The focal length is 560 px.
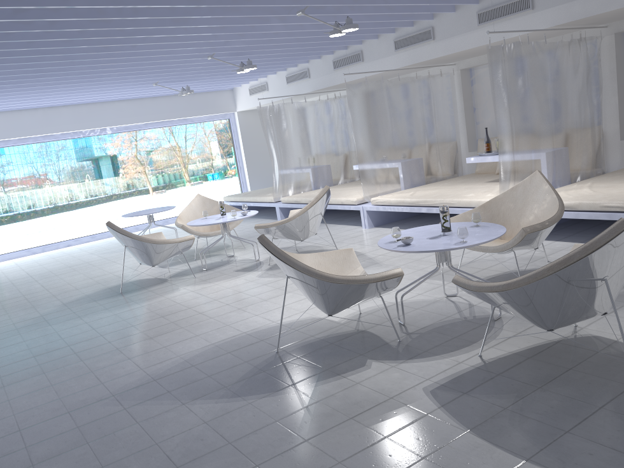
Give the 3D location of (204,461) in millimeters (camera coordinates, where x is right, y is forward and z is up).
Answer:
(-463, 2430, -983)

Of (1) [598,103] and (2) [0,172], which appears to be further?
(2) [0,172]

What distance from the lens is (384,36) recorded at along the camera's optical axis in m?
7.75

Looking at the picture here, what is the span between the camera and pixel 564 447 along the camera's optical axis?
2.14 metres

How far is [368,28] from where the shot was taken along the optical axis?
22.6 ft

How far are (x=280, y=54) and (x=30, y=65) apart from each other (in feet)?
11.2

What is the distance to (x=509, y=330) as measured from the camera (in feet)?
10.9

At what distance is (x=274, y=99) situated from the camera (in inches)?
411

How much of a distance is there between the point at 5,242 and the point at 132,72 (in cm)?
543

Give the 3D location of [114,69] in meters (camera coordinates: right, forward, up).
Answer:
(-2.53, 7.27, 2.12)

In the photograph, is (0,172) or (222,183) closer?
(0,172)

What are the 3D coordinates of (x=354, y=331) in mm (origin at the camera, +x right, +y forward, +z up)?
(283, 3713, -642)

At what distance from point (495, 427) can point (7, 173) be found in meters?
11.2

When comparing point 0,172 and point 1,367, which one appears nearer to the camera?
point 1,367

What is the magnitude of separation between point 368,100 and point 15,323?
4.78 meters

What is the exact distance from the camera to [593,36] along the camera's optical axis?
20.2 ft

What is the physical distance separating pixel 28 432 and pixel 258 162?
372 inches

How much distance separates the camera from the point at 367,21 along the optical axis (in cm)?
644

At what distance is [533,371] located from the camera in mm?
2778

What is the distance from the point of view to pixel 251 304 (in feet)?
15.4

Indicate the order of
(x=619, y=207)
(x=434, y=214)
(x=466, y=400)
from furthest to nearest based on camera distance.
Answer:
1. (x=434, y=214)
2. (x=619, y=207)
3. (x=466, y=400)

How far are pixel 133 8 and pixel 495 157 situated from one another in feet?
13.4

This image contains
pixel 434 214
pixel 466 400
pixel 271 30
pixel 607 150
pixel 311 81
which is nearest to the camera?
pixel 466 400
